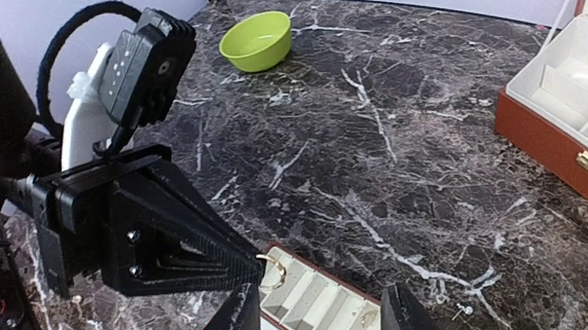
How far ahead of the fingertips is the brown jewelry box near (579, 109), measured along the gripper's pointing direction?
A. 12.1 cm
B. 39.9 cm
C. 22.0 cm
C
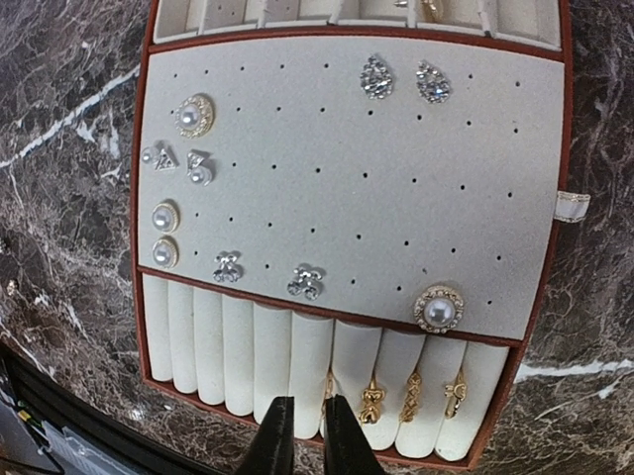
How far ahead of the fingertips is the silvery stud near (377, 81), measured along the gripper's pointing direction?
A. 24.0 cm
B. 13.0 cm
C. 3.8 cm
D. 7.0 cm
C
